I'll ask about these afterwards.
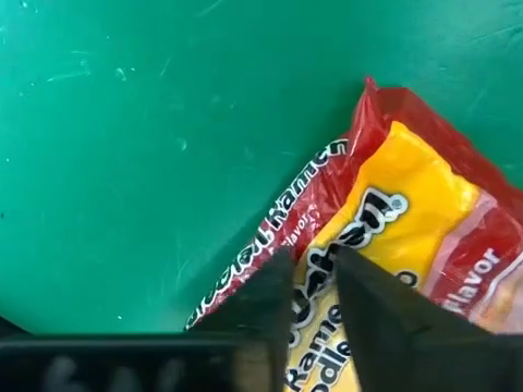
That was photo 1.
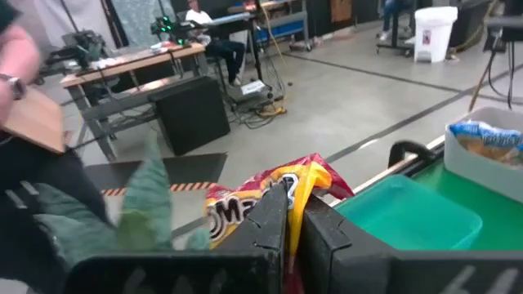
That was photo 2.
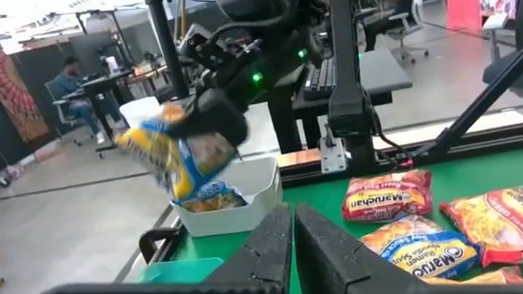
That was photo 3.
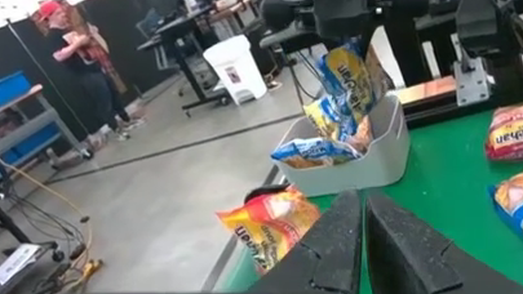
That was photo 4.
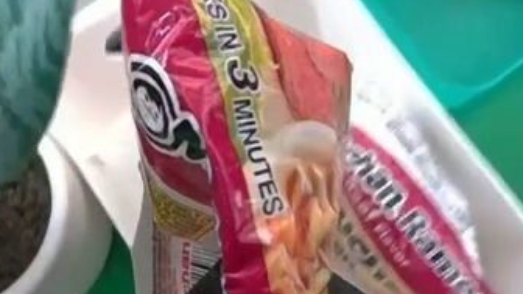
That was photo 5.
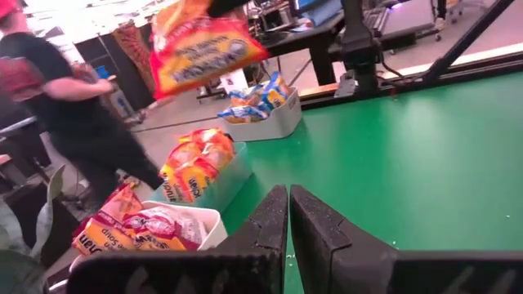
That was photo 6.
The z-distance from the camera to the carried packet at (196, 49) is 27.4 cm.
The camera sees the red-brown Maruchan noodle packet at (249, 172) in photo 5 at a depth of 7.5 cm.
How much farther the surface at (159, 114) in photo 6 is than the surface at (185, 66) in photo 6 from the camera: 486.0 cm.
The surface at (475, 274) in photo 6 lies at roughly 3.6 cm from the camera.
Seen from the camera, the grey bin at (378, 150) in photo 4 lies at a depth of 54.8 cm.
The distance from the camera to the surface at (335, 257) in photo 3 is 6.7 cm.
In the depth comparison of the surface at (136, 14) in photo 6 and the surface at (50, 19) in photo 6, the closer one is the surface at (50, 19) in photo 6.
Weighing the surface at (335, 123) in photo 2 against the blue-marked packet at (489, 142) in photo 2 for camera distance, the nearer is the blue-marked packet at (489, 142) in photo 2.
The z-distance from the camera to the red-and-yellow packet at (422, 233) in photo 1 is 9.0 cm.
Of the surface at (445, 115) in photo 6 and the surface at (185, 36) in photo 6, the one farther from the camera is the surface at (445, 115) in photo 6.
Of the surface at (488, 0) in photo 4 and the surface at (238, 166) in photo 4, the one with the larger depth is the surface at (238, 166) in photo 4.
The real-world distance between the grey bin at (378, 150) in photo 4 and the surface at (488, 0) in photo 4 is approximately 25.3 cm.
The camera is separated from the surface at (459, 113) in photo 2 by 229.6 cm.
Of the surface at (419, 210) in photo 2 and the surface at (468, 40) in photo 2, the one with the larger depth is the surface at (468, 40) in photo 2.
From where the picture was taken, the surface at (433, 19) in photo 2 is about 312.6 cm away.
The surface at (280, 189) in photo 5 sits 7.7 cm from the camera.
